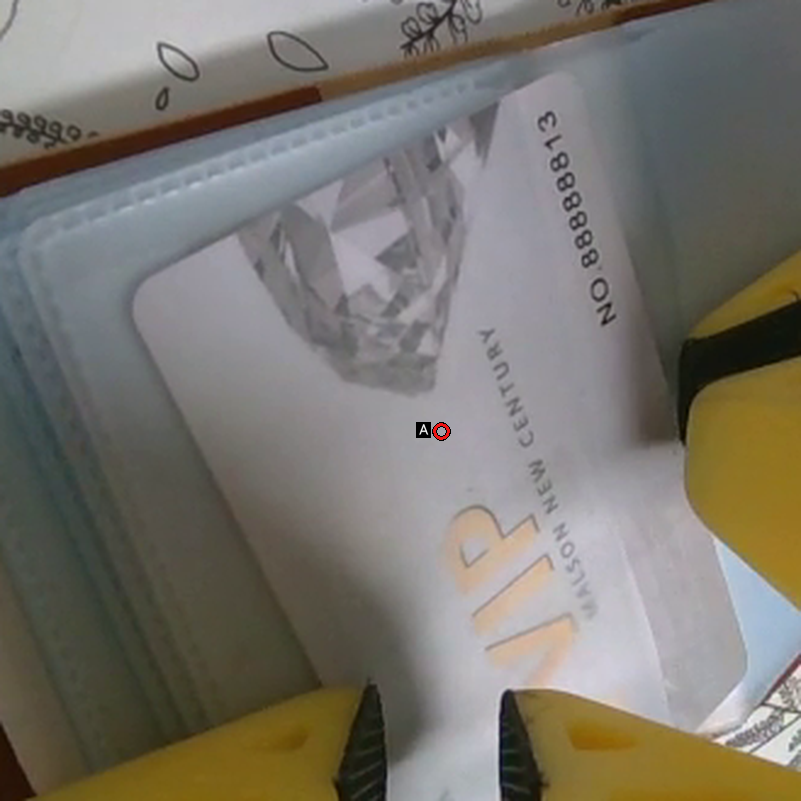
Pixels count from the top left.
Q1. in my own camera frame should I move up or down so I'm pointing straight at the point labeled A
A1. up

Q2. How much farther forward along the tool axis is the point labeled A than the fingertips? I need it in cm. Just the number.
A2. 1.5

